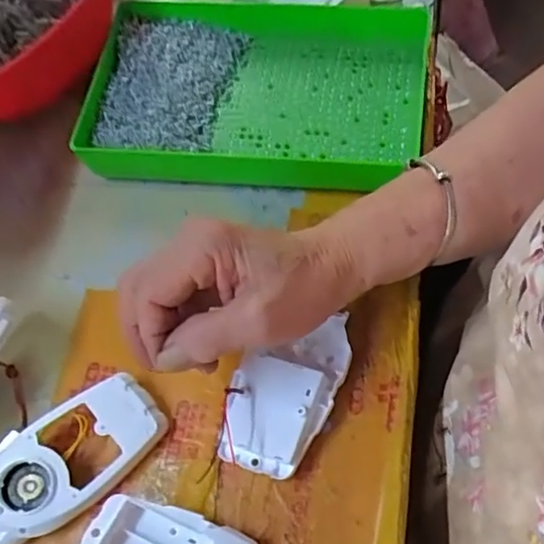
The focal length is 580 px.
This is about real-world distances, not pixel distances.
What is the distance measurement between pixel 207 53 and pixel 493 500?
1.276ft

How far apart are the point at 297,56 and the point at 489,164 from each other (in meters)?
0.203

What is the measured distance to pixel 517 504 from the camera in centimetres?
26.6

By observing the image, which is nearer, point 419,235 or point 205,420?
point 419,235

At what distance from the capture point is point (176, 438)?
36.0 cm

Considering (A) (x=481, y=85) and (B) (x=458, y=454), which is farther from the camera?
(A) (x=481, y=85)

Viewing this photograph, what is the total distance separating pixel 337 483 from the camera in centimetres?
32.4

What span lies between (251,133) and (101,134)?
0.106 meters

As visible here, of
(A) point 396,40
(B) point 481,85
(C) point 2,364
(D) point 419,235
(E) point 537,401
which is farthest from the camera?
(B) point 481,85

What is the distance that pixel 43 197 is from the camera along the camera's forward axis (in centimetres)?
46.6

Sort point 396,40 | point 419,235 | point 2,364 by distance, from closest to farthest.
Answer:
point 419,235 < point 2,364 < point 396,40

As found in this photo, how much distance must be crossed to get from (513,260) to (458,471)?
14.6 centimetres

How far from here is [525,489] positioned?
0.862 ft

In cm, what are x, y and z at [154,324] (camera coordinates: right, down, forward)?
(-5.8, 2.8, 30.2)

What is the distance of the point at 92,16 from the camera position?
460 mm

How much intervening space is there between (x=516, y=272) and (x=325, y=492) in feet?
0.545

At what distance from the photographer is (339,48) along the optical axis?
18.83 inches

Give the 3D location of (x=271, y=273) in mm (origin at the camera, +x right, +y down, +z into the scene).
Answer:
(1, 2, 295)

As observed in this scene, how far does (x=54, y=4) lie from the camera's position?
19.89 inches

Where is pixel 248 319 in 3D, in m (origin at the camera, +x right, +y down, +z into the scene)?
(-0.011, 0.024, 0.288)

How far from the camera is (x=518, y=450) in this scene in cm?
27.4

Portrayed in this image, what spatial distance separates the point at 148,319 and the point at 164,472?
0.364 ft
